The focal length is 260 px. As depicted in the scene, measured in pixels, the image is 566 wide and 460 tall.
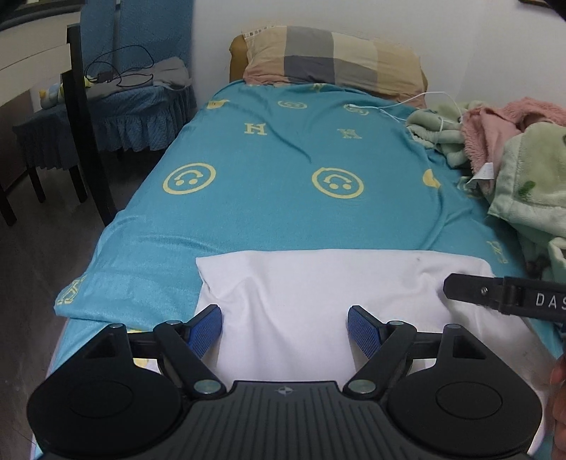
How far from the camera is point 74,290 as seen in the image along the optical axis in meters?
0.214

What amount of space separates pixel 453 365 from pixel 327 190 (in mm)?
294

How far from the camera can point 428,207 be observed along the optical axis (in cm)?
33.6

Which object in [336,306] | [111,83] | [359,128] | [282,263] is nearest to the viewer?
[336,306]

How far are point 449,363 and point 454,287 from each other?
116 millimetres

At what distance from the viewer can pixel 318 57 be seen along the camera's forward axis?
72.7 cm

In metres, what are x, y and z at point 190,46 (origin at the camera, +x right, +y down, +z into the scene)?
(-0.431, -0.893, 0.870)

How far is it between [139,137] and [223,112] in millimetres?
460

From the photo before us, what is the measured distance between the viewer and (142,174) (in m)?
1.010

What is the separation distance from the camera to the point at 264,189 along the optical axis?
0.322 metres

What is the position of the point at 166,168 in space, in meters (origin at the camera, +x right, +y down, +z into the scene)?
(-0.182, -0.117, 0.358)

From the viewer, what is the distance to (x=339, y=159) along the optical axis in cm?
40.5

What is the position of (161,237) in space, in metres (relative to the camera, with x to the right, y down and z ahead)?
(-0.125, -0.009, 0.243)

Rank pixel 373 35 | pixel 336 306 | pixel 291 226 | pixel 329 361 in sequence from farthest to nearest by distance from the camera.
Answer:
pixel 373 35 → pixel 291 226 → pixel 336 306 → pixel 329 361

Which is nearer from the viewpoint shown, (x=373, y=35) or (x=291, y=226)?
(x=291, y=226)

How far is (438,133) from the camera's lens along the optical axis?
1.835 feet

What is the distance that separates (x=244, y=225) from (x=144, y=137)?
31.06 inches

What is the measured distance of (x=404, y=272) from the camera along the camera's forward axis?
0.188 meters

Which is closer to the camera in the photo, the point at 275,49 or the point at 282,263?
the point at 282,263

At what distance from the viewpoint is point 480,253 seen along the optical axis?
0.294 metres

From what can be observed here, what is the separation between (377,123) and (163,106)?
2.209ft

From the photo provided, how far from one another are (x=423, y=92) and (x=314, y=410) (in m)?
1.144
